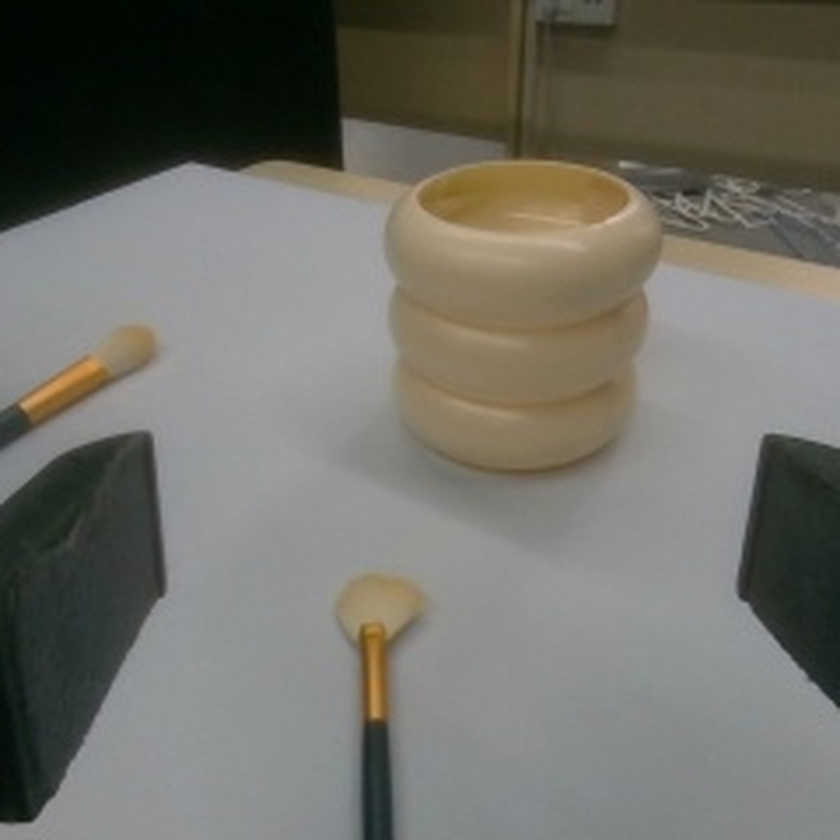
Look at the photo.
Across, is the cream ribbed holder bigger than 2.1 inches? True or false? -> True.
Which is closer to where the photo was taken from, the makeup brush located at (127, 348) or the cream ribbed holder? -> The cream ribbed holder.
